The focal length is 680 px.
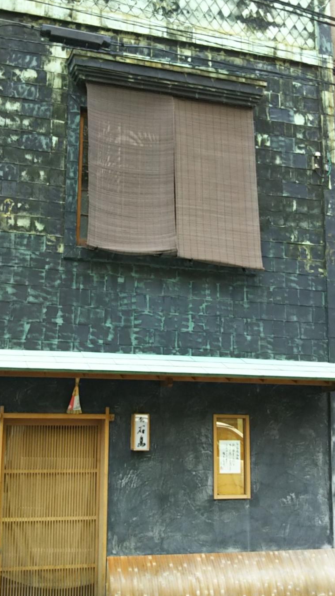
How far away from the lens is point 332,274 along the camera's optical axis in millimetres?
11347

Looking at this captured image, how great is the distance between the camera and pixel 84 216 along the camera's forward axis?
10.3 meters

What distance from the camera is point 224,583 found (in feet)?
31.9

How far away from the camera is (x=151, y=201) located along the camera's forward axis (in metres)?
10.5

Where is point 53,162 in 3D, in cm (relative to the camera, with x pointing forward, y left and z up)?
(1019, 170, 204)

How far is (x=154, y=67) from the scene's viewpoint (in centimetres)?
1061

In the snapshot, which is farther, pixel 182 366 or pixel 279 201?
pixel 279 201

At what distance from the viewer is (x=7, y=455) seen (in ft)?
31.4

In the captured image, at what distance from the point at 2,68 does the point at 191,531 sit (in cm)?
738

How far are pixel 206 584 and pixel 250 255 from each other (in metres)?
4.85

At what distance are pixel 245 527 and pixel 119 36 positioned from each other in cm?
781

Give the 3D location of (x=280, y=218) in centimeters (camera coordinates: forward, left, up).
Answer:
(1127, -185, 131)

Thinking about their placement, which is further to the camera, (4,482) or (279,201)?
(279,201)

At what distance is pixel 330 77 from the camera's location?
473 inches

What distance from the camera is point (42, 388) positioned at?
9.66m

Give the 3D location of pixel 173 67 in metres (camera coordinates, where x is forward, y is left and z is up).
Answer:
(10.80, -0.09, 3.66)

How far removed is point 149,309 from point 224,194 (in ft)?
7.34

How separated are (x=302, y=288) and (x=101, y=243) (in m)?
3.43

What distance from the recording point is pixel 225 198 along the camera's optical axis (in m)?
10.8

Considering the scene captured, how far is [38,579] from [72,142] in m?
6.31
